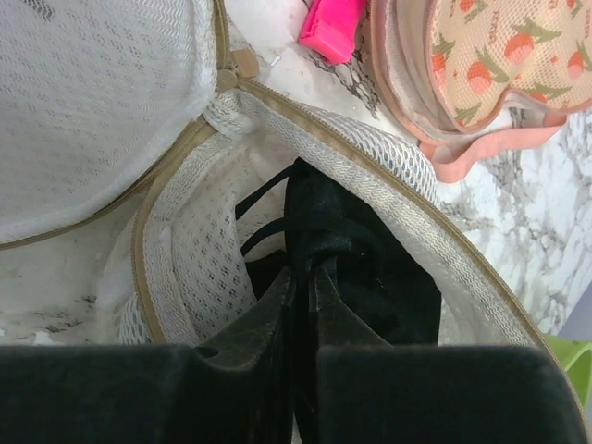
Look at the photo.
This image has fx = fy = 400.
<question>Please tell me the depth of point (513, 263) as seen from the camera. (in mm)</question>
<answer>424 mm</answer>
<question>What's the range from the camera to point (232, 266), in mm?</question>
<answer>137 mm</answer>
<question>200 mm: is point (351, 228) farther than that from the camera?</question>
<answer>nope</answer>
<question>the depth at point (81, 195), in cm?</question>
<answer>15 cm</answer>
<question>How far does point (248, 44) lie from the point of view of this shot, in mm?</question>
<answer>190 mm</answer>
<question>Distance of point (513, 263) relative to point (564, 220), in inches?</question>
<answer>4 in</answer>
